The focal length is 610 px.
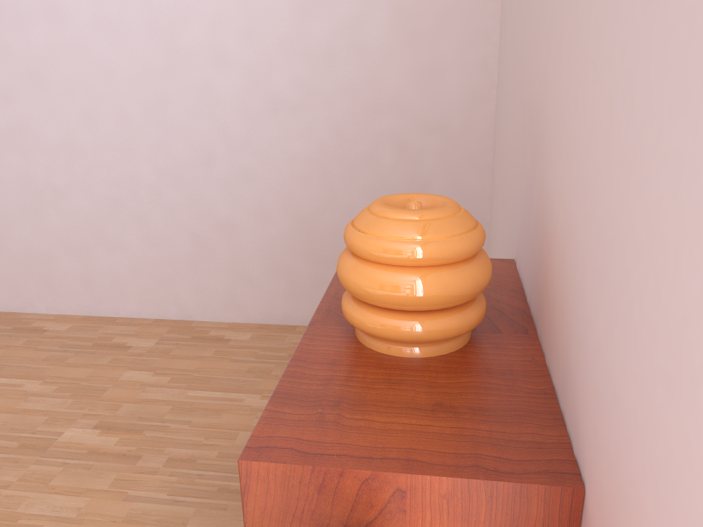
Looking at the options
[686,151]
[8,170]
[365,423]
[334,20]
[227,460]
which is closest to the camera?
[686,151]

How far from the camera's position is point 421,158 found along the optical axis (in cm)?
228

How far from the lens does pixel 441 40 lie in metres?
2.14

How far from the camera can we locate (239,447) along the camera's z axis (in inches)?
70.5

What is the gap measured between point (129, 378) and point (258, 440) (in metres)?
1.57

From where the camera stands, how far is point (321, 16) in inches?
85.5

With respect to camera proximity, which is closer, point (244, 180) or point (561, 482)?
point (561, 482)

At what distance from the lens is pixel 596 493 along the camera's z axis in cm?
64

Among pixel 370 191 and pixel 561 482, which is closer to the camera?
pixel 561 482

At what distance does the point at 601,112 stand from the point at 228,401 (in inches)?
64.8

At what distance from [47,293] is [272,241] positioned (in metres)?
1.10

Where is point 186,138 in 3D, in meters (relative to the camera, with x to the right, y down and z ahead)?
(-0.65, -0.49, 2.40)

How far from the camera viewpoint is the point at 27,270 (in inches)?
107

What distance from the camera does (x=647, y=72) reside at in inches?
20.5

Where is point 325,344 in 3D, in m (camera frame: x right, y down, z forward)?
(-0.04, 0.14, 1.04)

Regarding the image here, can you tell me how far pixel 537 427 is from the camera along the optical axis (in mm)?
800

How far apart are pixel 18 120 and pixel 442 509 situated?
2448 mm

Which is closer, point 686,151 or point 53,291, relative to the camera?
point 686,151

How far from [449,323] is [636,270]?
1.46 ft

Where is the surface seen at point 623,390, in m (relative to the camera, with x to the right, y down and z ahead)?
(0.25, 0.12, 0.56)

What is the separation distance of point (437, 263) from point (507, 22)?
46.8 inches

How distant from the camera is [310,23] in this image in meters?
2.19

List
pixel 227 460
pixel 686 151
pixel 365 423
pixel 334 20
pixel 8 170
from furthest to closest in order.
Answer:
1. pixel 8 170
2. pixel 334 20
3. pixel 227 460
4. pixel 365 423
5. pixel 686 151
